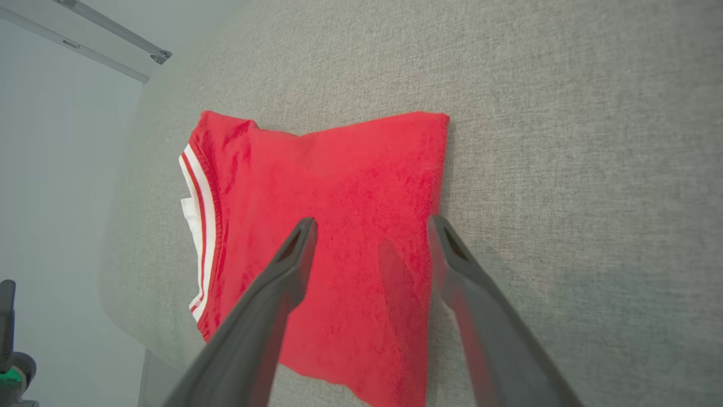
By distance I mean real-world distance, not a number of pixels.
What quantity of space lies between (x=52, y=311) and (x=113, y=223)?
397mm

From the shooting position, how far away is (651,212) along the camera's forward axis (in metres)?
0.111

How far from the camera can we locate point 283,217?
0.184 meters

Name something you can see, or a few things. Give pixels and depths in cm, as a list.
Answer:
- garment (339, 187): 16.6 cm

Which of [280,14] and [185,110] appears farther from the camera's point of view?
[185,110]

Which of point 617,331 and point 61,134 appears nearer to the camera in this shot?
point 617,331

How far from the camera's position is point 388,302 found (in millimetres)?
147

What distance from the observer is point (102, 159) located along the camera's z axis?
75.1cm

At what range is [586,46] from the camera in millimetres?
132

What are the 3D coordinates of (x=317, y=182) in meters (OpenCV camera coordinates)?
(-0.027, -0.012, 0.173)

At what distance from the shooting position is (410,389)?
139mm

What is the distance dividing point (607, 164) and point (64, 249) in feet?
3.218

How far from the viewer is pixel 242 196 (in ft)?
0.688

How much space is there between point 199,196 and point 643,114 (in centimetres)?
28.1

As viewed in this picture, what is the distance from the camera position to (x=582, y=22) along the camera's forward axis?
136 millimetres

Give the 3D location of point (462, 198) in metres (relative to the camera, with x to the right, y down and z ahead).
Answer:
(0.055, -0.002, 0.151)

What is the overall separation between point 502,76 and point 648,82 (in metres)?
0.063

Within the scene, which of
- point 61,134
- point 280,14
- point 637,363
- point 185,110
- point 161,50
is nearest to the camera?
point 637,363
